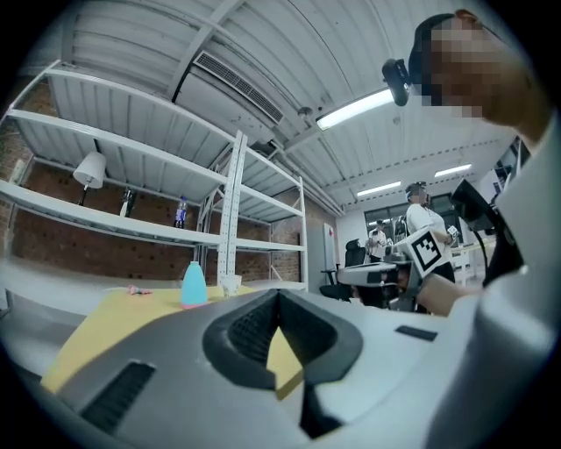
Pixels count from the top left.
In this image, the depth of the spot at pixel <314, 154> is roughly 8 feet.
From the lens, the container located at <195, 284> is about 1 foot away.
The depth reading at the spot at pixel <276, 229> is 7 feet.
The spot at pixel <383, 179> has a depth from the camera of 10 feet.
